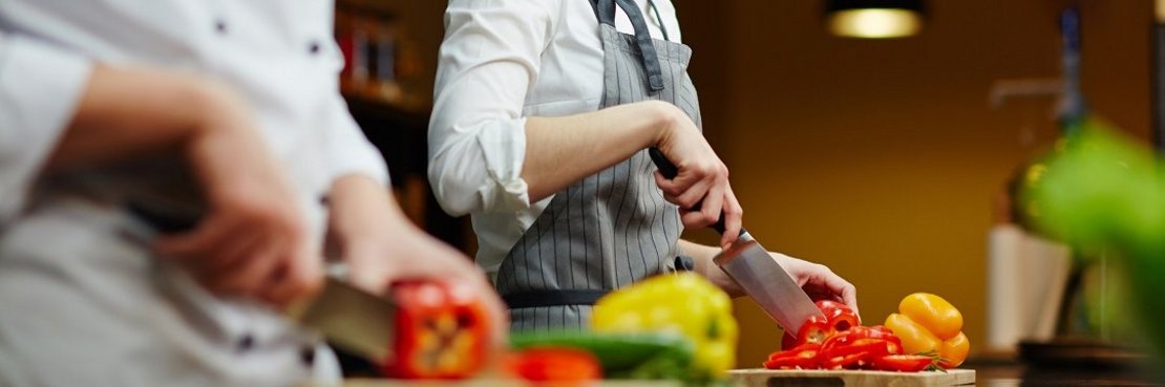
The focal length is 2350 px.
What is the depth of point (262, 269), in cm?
181.3
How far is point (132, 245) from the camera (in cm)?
186.6
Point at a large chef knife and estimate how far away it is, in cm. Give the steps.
Position in the image: (314, 312)
Opposite edges: (127, 207), (393, 342)
Apparent span = sqrt((393 - 127)**2 + (342 - 207)**2) = 298 px
Actual span ~ 23.9 cm
Distance from the camera = focal length * actual span / apparent span = 2350 * 23.9 / 298 = 188.5 cm
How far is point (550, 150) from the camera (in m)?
2.861
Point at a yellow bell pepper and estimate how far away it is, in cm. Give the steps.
Position in the image: (676, 316)
Opposite edges: (602, 297), (735, 336)
Apparent span = sqrt((735 - 602)**2 + (336 - 297)**2) = 139 px
Actual span ~ 13.1 cm
Distance from the camera = focal length * actual span / apparent span = 2350 * 13.1 / 139 = 221.5 cm
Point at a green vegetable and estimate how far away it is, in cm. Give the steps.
Position in the image: (622, 352)
Opposite edges: (510, 336), (690, 362)
Apparent span = sqrt((690 - 510)**2 + (362 - 336)**2) = 182 px
Actual span ~ 15.4 cm
Distance from the camera = focal length * actual span / apparent span = 2350 * 15.4 / 182 = 198.8 cm
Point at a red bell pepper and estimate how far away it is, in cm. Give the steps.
Position in the image: (437, 332)
Opposite edges: (436, 282), (438, 378)
Apparent span = sqrt((438 - 436)**2 + (378 - 282)**2) = 96 px
Actual span ~ 7.5 cm
Distance from the camera = focal length * actual span / apparent span = 2350 * 7.5 / 96 = 183.6 cm
